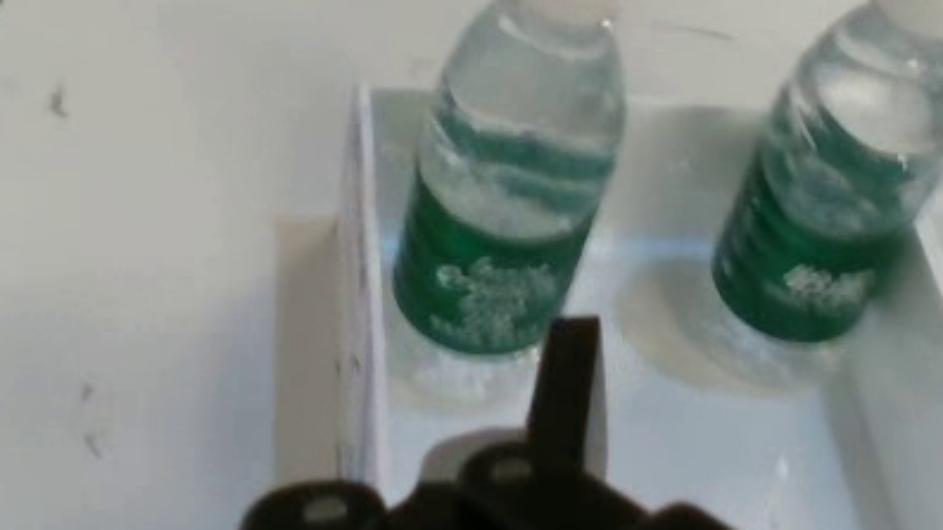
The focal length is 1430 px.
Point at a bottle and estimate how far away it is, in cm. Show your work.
Location: (526, 115)
Opposite edges: (426, 126), (607, 186)
Size in the image = sqrt((607 - 426)^2 + (186 - 126)^2) = 191 px
True size ≈ 5.7 cm
Depth = focal length * true size / size in the image = 1430 * 5.7 / 191 = 42.7 cm
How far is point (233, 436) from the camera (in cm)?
47.3
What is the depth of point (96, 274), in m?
0.51
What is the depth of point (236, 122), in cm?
57.1
